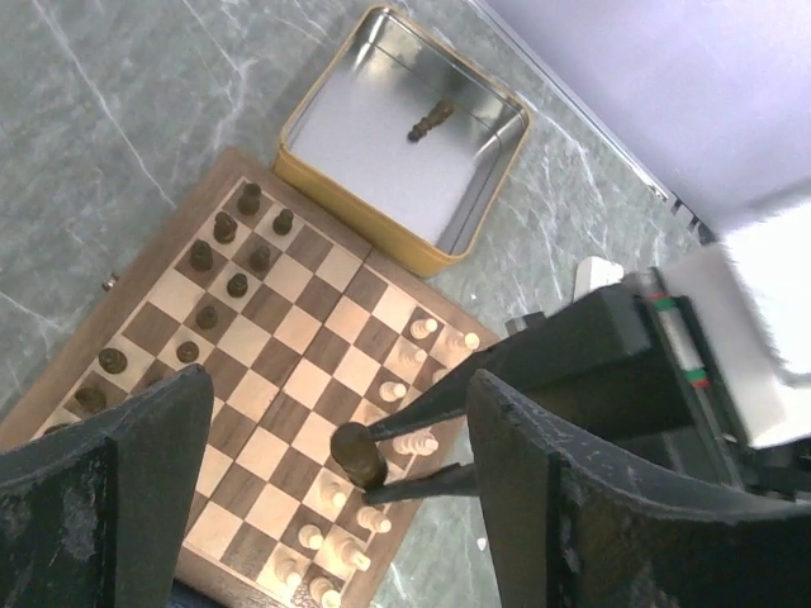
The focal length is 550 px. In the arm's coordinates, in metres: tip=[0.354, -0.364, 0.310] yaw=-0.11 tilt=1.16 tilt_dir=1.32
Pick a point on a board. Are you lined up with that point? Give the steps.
Board: pixel (311, 341)
Where the gripper would land if it went straight down: (237, 416)
Error right in the image ≈ 0.053 m
Error up in the image ≈ 0.060 m
Image right, in the arm's axes = (cos(yaw), sin(yaw)) = (cos(-0.11), sin(-0.11)) = (0.994, -0.110)
Image up, in the arm's axes = (-sin(yaw), cos(yaw)) = (0.110, 0.994)
Move = error right × image right + error up × image up = 0.053 × (0.994, -0.110) + 0.060 × (0.110, 0.994) = (0.059, 0.054) m
New position = tip + move = (0.354, -0.364) + (0.059, 0.054) = (0.413, -0.310) m
Length of the move = √(0.059² + 0.054²) = 0.080 m
Lined up (within 0.02 m)? 0.080 ≥ 0.02, so no
